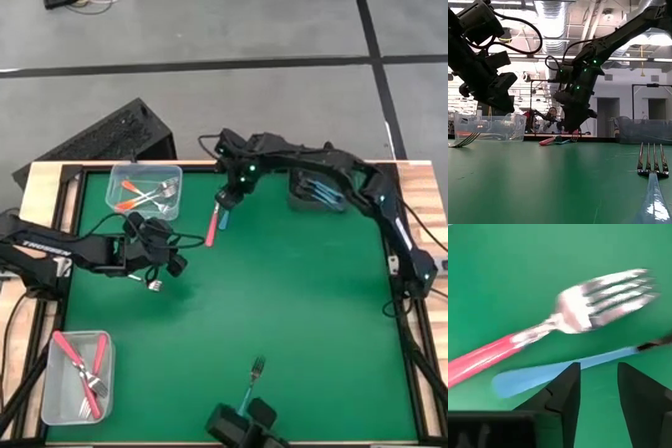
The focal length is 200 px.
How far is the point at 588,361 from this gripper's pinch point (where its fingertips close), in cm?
3.2

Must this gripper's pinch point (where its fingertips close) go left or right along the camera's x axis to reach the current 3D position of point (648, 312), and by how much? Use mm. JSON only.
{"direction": "right", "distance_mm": 38}

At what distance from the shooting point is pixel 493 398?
0.172m

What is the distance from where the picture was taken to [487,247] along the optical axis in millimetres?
161

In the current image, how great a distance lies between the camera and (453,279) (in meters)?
0.174

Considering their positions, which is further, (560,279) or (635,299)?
(560,279)

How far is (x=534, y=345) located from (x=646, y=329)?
8.2 cm

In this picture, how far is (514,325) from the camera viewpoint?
6.30 inches

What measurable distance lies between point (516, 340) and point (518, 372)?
0.028m

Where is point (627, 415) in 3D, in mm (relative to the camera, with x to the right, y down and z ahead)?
(30, 35, 86)

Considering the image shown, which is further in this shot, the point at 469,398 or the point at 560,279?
the point at 469,398

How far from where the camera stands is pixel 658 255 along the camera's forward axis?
0.406ft

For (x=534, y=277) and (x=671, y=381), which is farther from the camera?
(x=534, y=277)

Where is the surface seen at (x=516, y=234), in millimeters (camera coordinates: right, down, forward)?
(-32, -75, 153)

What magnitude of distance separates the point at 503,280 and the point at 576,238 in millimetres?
63

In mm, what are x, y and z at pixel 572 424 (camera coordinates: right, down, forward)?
(5, 34, 77)

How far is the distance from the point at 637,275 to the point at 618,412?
0.094 meters

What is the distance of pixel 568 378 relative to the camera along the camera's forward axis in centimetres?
8.4

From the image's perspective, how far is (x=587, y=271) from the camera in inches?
5.47

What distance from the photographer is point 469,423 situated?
36 millimetres

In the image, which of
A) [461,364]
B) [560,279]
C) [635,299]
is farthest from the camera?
[461,364]

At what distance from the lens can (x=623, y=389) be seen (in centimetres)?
9.0

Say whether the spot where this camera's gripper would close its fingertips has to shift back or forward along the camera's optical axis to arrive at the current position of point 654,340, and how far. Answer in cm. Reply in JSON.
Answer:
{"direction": "forward", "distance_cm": 2.0}

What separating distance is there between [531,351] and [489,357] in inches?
1.21

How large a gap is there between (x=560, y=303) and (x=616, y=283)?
0.035 m

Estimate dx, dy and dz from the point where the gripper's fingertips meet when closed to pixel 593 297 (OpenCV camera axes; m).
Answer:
(-0.001, -0.041, 0.010)

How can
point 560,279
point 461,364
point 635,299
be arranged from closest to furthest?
point 635,299 < point 560,279 < point 461,364
